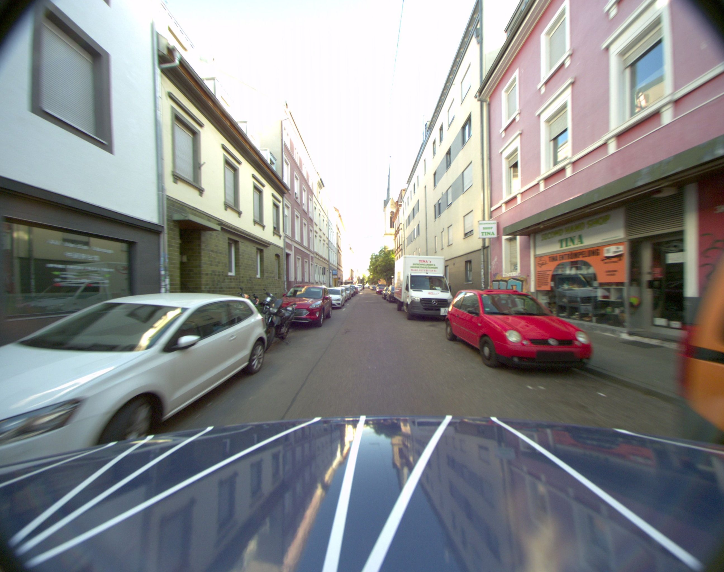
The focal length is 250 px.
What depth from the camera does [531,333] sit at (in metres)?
4.46

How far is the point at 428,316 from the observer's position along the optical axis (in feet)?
34.8

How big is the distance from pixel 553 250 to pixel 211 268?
11.9m

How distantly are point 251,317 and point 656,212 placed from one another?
28.2ft

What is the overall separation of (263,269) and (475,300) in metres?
11.7

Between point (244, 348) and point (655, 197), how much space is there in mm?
8232

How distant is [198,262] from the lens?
8753mm

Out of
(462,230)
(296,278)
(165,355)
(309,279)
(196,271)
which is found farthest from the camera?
(309,279)

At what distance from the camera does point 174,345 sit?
2.89 meters

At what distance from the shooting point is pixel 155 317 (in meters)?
3.14

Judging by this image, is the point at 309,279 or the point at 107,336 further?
the point at 309,279

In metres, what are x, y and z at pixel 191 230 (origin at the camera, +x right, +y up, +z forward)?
(-5.62, 1.90, 8.29)

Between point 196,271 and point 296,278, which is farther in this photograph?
point 296,278

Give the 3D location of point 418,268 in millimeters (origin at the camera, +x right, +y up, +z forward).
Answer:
(2848, 1053, 13121)

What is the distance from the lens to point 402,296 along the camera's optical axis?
13.2 meters

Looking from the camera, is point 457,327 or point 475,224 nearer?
point 457,327

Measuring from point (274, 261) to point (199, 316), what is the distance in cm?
1278

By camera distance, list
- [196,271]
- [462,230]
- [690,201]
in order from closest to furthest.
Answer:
[690,201] → [196,271] → [462,230]

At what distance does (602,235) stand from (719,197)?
7.29 ft

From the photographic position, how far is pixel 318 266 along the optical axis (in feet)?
97.6

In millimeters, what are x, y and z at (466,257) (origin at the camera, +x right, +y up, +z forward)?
(6355, 1965, 15740)

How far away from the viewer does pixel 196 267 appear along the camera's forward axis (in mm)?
8747

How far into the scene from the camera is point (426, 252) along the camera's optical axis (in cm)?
2647
